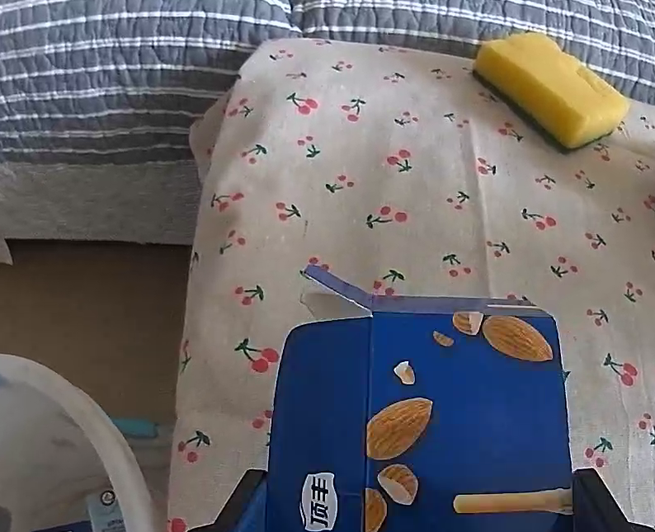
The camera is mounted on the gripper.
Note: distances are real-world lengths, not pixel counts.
spatial distance the spot at 491,289 to the spot at 208,96 ... 0.259 m
spatial distance the spot at 336,68 to the spot at 385,181 ... 0.096 m
spatial distance the spot at 451,292 to the spot at 535,180 ... 0.096 m
